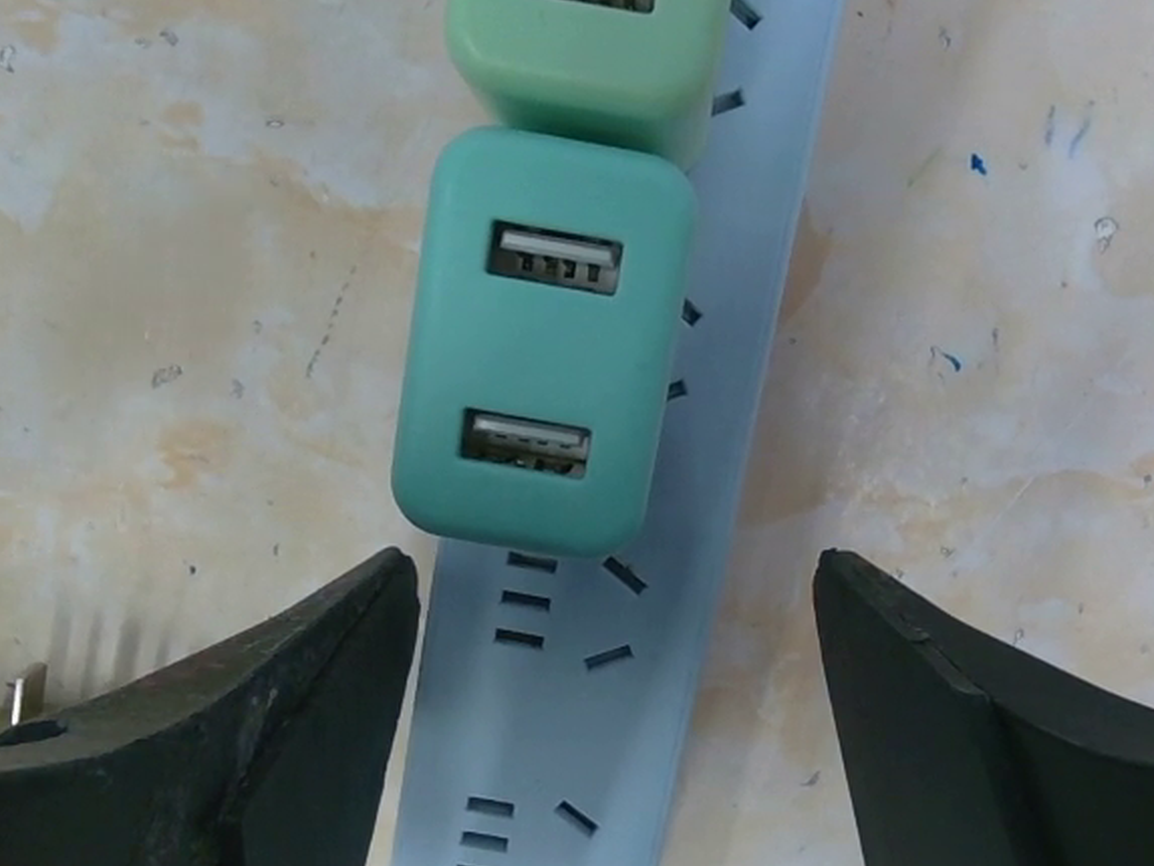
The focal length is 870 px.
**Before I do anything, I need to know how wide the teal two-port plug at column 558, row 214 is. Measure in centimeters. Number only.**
2.5

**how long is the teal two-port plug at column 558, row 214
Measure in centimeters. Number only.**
3.9

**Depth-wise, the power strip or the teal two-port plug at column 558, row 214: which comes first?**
teal two-port plug

